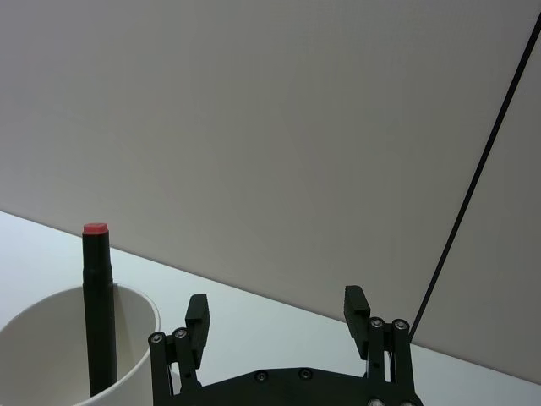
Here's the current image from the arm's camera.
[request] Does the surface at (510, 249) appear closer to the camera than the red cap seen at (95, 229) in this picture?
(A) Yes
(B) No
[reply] B
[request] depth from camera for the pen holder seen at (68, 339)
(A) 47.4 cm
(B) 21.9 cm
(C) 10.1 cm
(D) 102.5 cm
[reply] B
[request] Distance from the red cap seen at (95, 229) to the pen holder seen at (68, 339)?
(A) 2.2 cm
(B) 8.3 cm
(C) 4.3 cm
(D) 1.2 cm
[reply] B
